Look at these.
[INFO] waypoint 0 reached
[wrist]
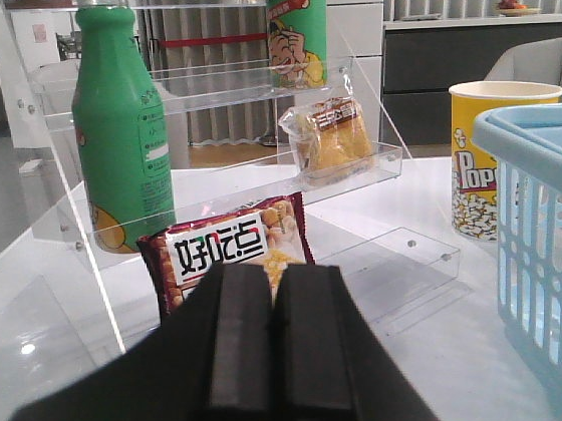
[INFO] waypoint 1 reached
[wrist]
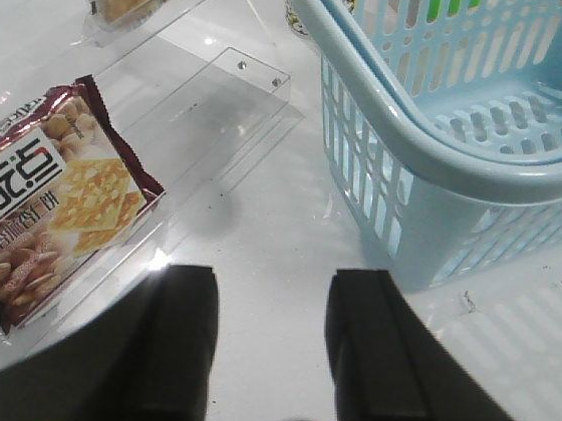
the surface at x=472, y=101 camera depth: 47.9 cm.
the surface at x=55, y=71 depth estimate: 52.1 cm.
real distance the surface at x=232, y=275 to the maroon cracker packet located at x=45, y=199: 14.5 cm.
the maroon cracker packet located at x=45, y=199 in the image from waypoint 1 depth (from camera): 32.4 cm.
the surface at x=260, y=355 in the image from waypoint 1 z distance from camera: 35.2 cm.
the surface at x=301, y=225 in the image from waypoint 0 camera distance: 42.1 cm.
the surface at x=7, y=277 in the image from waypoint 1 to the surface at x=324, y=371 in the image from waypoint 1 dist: 21.9 cm.
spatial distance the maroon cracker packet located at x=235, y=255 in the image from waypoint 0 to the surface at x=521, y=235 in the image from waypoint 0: 21.4 cm.
